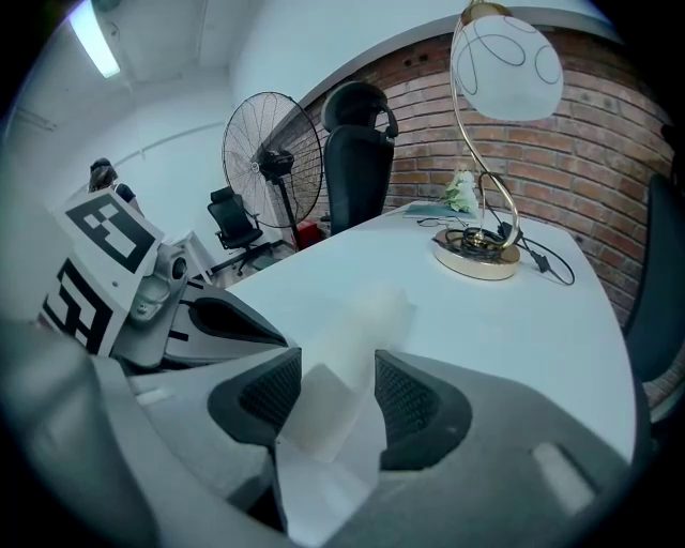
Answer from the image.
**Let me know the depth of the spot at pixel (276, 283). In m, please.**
roughly 0.283 meters

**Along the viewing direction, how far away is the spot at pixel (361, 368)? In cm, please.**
roughly 13.5 centimeters

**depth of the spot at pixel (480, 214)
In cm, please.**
roughly 40.1 centimeters

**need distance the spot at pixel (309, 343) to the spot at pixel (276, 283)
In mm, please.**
roughly 152 millimeters

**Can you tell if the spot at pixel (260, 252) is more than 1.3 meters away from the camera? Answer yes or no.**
yes

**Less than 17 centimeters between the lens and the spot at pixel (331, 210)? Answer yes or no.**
no

